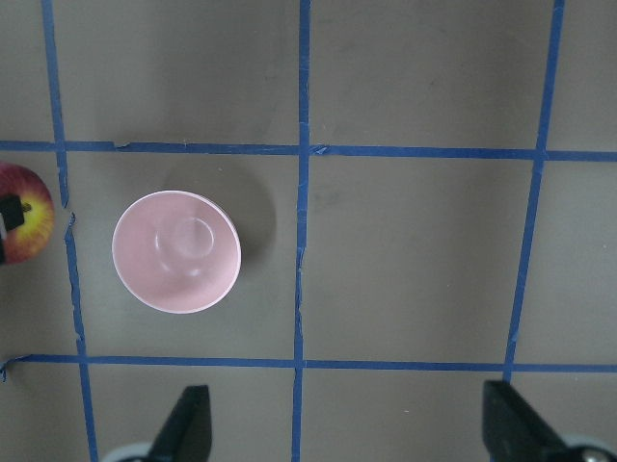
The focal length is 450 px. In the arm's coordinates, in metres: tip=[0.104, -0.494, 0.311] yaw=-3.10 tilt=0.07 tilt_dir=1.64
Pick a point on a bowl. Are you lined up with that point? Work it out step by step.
Bowl: pixel (176, 254)
Spot straight below the gripper: (323, 235)
Offset right in the image ≈ -0.154 m
Offset up in the image ≈ -0.017 m
Image right, in the arm's axes = (cos(yaw), sin(yaw)) = (cos(-3.10), sin(-3.10)) = (-0.999, -0.042)
Image up, in the arm's axes = (-sin(yaw), cos(yaw)) = (0.042, -0.999)
Move = offset right × image right + offset up × image up = -0.154 × (-0.999, -0.042) + (-0.017) × (0.042, -0.999) = (0.153, 0.023) m
Target = tip + move = (0.104, -0.494) + (0.153, 0.023) = (0.257, -0.471) m
Distance to move = √(0.153² + 0.023²) = 0.155 m
Lined up (within 0.02 m)? 0.155 ≥ 0.02, so no
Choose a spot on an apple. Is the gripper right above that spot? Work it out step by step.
Apple: pixel (26, 204)
Spot straight below the gripper: (323, 235)
Offset right in the image ≈ -0.234 m
Offset up in the image ≈ 0.051 m
Image right, in the arm's axes = (cos(yaw), sin(yaw)) = (cos(-3.10), sin(-3.10)) = (-0.999, -0.042)
Image up, in the arm's axes = (-sin(yaw), cos(yaw)) = (0.042, -0.999)
Move = offset right × image right + offset up × image up = -0.234 × (-0.999, -0.042) + 0.051 × (0.042, -0.999) = (0.236, -0.041) m
Target = tip + move = (0.104, -0.494) + (0.236, -0.041) = (0.340, -0.535) m
Distance to move = √(0.236² + (-0.041)²) = 0.240 m
Lined up (within 0.02 m)? 0.240 ≥ 0.02, so no
